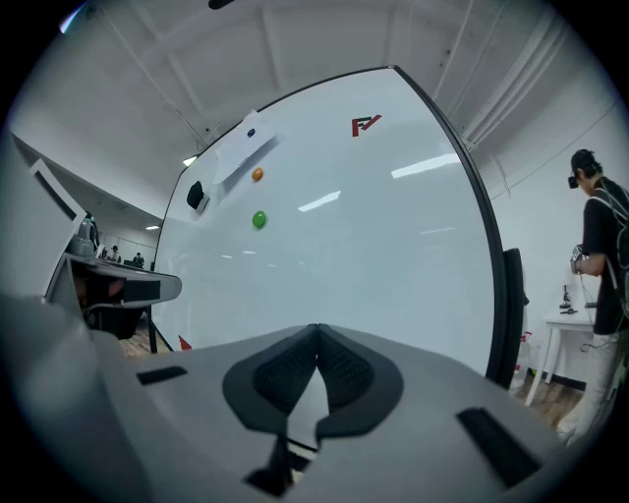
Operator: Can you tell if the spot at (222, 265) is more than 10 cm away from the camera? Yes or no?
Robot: Yes.
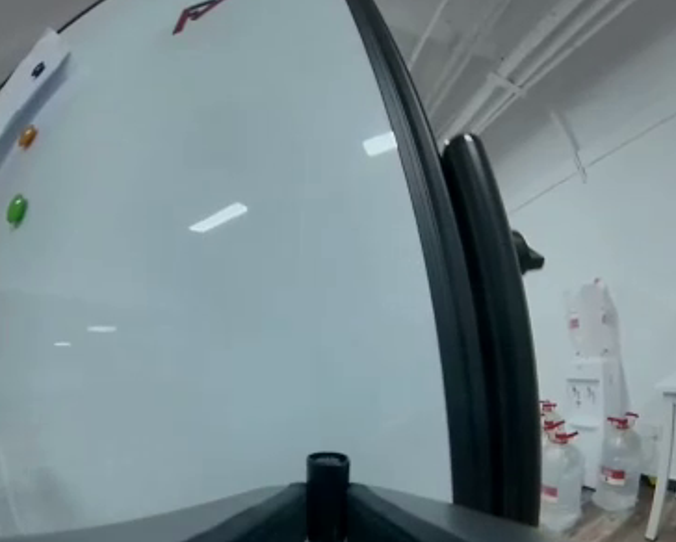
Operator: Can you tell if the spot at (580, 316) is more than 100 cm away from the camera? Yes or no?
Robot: Yes.
